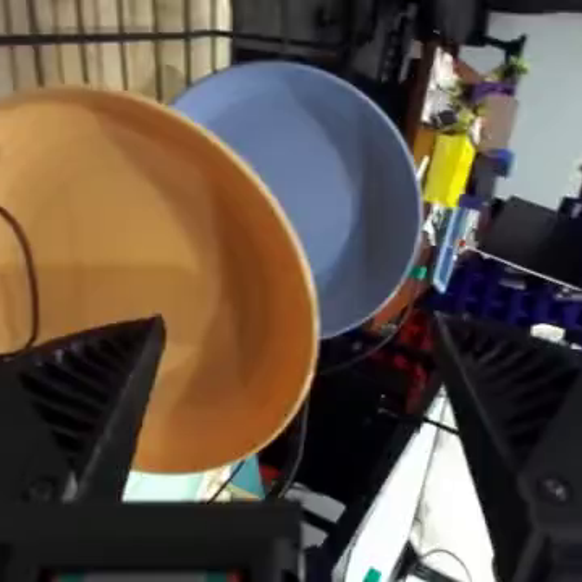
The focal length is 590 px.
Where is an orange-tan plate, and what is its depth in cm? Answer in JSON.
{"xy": [139, 275], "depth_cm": 26.6}
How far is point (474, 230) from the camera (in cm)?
240.5
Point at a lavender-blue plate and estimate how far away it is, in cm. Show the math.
Position in the image: (333, 194)
Edges: (249, 63), (395, 286)
Apparent size = √((395 - 249)² + (286 - 63)²) = 267 px
True size ≈ 15.5 cm
Depth = focal length × true size / apparent size = 590 × 15.5 / 267 = 34.3 cm
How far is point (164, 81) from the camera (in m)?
0.370
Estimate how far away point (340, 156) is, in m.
0.350
